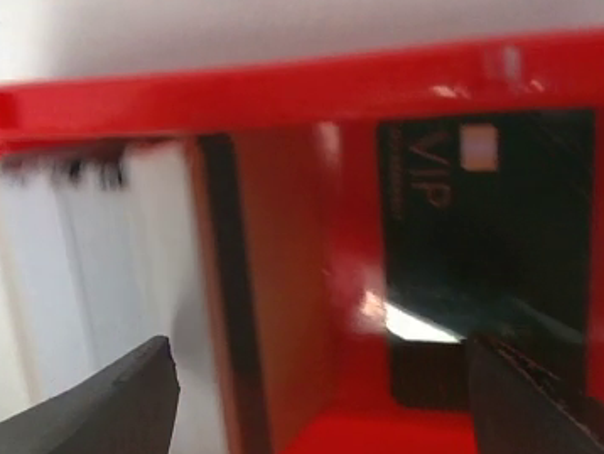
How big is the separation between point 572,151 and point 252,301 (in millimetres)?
85

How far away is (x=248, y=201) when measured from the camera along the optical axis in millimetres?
151

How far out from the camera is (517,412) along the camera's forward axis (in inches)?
4.25

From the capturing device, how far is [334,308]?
0.19 meters

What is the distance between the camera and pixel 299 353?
6.93 inches

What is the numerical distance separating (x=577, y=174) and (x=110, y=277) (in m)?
0.11

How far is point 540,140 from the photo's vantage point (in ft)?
0.53

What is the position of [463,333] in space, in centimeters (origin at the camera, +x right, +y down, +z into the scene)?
(4.5, 3.0, 18.1)

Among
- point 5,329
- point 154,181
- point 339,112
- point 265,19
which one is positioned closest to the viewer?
point 339,112

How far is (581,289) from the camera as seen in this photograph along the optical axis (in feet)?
0.54

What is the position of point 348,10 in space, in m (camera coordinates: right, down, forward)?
(0.012, -0.057, 0.177)

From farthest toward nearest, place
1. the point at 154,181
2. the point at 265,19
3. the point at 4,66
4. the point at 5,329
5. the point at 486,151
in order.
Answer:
the point at 5,329, the point at 4,66, the point at 265,19, the point at 486,151, the point at 154,181

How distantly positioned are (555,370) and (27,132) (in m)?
0.14

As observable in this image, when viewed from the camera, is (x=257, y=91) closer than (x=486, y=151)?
Yes

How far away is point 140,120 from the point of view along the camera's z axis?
118 millimetres

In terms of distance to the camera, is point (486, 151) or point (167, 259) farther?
point (486, 151)

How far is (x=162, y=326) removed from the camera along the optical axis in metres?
0.14

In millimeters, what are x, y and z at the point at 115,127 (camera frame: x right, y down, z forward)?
(-33, -18, 121)

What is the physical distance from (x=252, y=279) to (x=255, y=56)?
0.07 meters

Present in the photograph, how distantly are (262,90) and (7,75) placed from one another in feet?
0.49

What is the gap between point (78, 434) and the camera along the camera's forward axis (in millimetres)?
89
